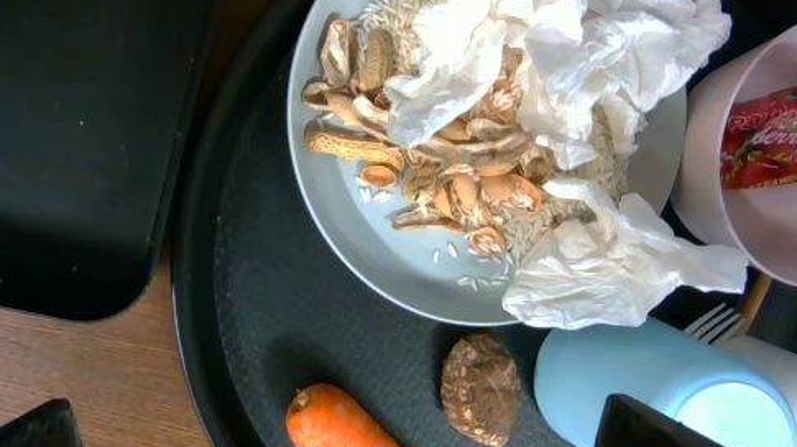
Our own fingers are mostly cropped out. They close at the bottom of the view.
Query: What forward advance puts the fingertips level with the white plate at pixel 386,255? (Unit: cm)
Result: The approach-axis offset between the TCP and the white plate at pixel 386,255 is 14.8 centimetres.
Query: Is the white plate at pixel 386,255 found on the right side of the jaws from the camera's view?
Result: yes
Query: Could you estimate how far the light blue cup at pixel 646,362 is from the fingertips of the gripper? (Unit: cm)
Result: The Euclidean distance from the gripper fingertips to the light blue cup at pixel 646,362 is 16.6 centimetres.
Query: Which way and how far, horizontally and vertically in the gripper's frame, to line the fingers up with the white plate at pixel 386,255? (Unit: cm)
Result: Aligning the claw with the white plate at pixel 386,255 in the gripper's frame takes 2.0 centimetres right and 4.4 centimetres down.
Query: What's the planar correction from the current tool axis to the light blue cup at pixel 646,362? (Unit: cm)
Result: To line the gripper up with the light blue cup at pixel 646,362 in its own frame, it should move 12.0 centimetres right and 6.4 centimetres down.
